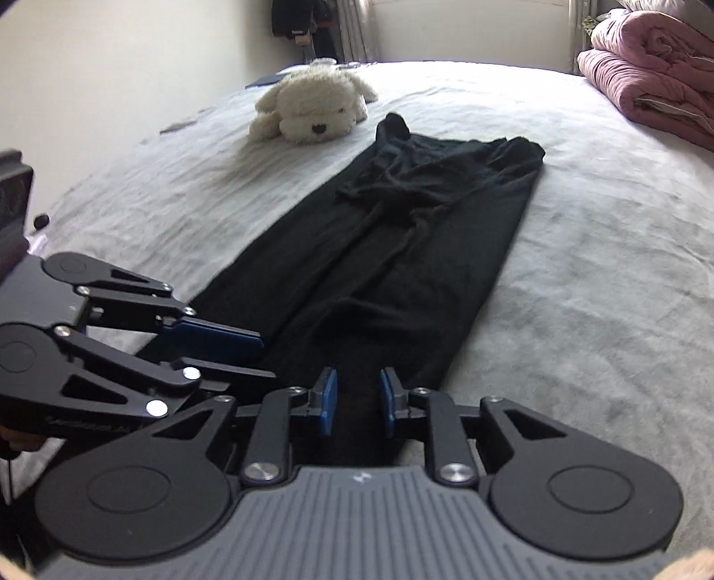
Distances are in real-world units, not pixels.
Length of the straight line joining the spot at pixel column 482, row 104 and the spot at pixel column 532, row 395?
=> 59.0 centimeters.
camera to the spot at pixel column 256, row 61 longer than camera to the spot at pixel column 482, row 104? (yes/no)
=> Yes.
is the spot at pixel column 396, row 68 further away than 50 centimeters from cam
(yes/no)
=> Yes.
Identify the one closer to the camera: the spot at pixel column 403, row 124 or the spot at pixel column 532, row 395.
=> The spot at pixel column 532, row 395.
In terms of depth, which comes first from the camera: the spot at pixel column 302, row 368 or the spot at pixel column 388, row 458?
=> The spot at pixel column 388, row 458.
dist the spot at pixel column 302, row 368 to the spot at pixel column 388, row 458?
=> 7.0 centimeters.
